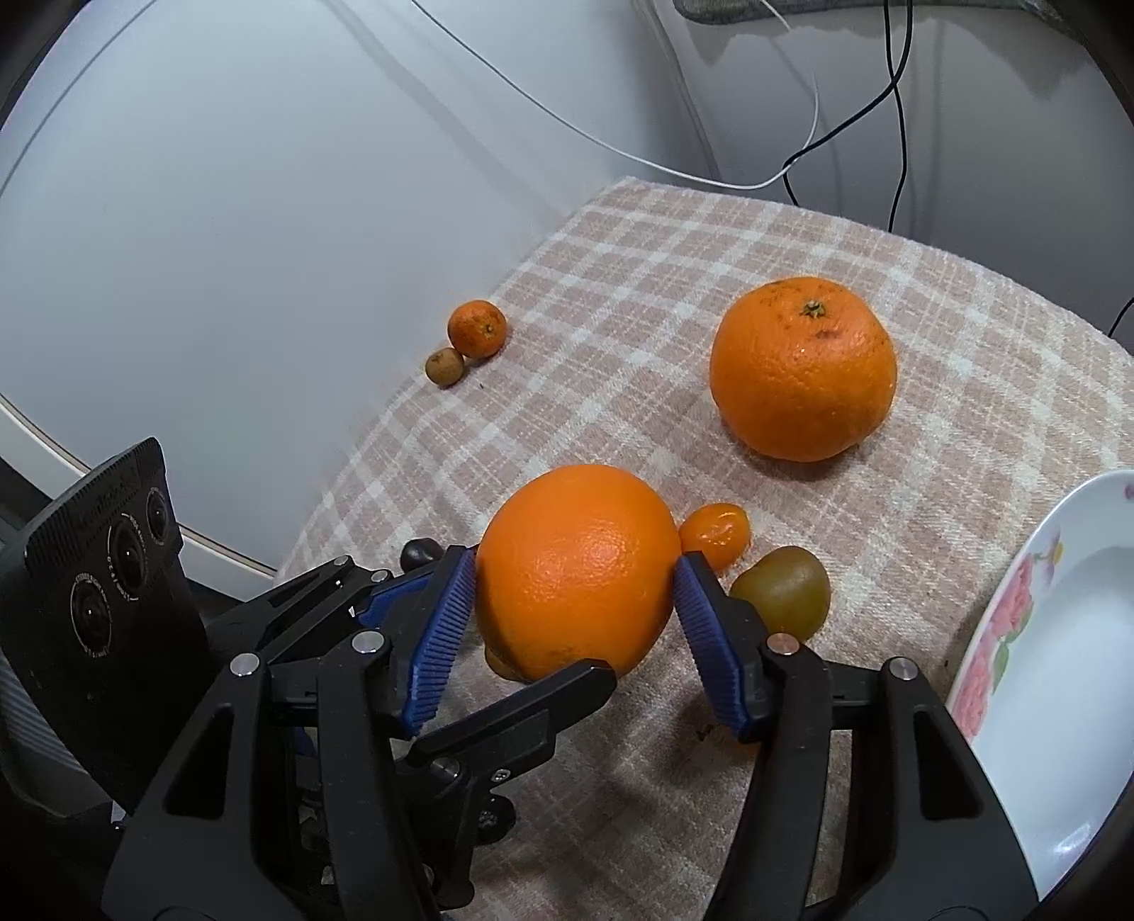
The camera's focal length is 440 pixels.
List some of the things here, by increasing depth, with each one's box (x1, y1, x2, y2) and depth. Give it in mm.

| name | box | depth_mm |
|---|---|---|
| small brown fruit | [729, 546, 831, 643] | 119 |
| small brown fruit | [425, 347, 465, 388] | 281 |

